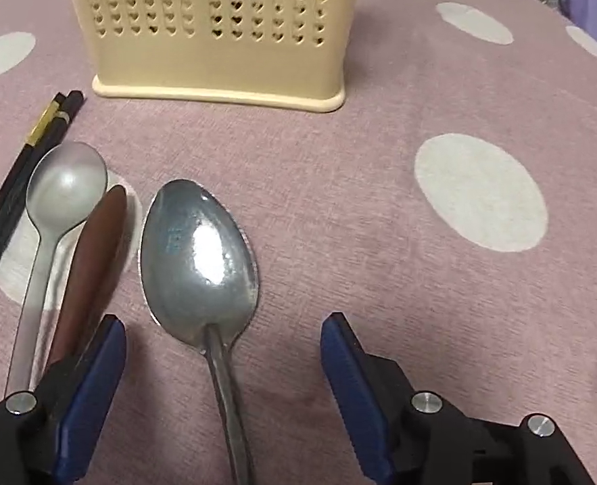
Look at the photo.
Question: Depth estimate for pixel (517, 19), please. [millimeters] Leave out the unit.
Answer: 312

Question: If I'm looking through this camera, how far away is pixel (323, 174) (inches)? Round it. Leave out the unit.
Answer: 7

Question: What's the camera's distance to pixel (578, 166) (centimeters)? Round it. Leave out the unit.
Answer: 20

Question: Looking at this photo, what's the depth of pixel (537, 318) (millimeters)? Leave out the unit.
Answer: 142

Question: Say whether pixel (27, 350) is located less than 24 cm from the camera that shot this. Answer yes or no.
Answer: yes

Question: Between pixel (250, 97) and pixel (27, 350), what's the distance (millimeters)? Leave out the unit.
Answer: 147

